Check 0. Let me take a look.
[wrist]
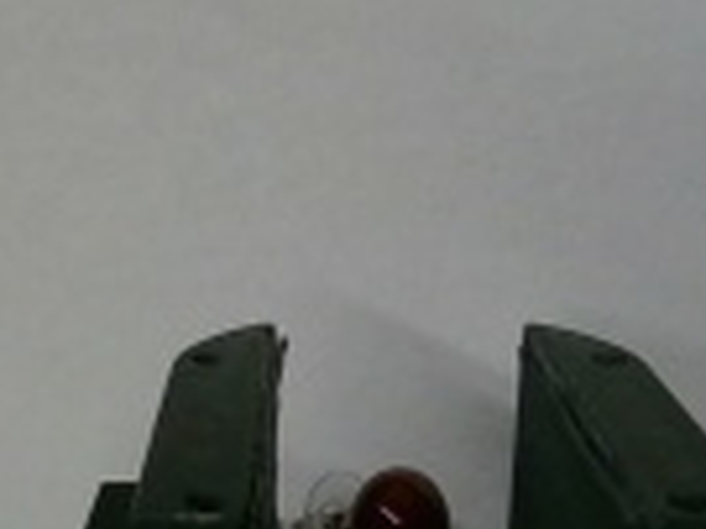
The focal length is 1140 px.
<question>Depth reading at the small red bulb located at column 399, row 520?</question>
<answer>10.4 centimetres</answer>
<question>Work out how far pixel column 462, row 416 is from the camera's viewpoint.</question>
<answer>11.7 centimetres</answer>
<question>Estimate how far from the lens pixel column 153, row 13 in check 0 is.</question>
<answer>15.2 centimetres</answer>
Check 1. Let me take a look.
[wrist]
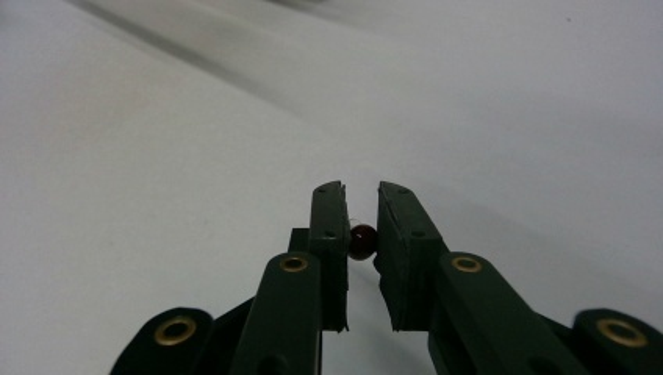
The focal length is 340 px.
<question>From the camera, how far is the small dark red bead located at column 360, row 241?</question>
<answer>8.7 centimetres</answer>
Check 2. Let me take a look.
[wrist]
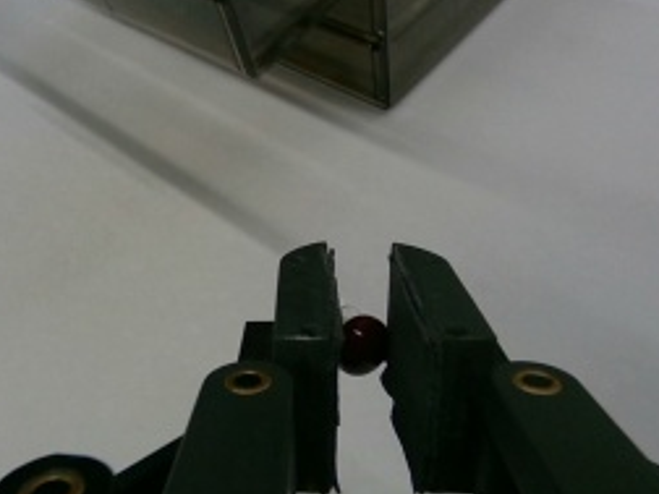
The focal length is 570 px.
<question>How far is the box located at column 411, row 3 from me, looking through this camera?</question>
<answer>23.2 centimetres</answer>
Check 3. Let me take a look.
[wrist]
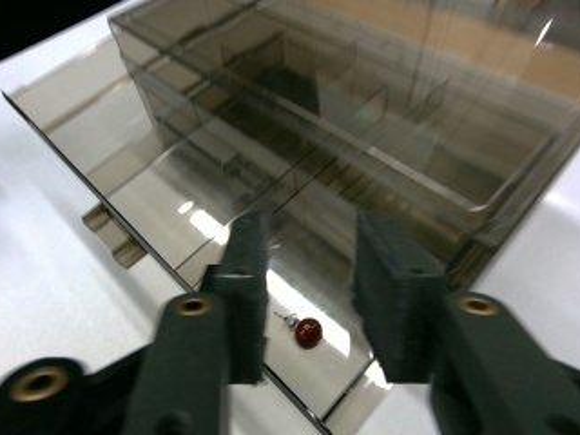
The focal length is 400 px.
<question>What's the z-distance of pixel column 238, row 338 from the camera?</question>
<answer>7.6 centimetres</answer>
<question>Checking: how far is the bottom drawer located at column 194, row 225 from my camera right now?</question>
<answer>26.4 centimetres</answer>
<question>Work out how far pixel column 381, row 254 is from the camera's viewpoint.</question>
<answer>8.2 centimetres</answer>
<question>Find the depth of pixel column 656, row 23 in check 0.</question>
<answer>13.8 centimetres</answer>
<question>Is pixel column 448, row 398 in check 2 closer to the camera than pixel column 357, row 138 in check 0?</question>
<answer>yes</answer>
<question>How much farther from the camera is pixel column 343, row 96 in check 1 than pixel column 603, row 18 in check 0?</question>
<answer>3.7 centimetres</answer>
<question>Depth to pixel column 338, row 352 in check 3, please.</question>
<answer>20.7 centimetres</answer>
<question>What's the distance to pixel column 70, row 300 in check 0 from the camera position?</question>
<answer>13.2 centimetres</answer>
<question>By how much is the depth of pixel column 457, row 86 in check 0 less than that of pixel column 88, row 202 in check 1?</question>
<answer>3.5 centimetres</answer>
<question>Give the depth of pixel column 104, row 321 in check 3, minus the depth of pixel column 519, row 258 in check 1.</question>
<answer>10.3 centimetres</answer>
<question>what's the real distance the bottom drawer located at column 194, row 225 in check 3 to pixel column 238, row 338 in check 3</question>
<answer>19.6 centimetres</answer>
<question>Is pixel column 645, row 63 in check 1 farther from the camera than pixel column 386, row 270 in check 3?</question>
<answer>yes</answer>
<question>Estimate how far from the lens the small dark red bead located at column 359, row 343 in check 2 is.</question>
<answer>9.2 centimetres</answer>
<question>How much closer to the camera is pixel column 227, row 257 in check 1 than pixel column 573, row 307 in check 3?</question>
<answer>6.7 centimetres</answer>
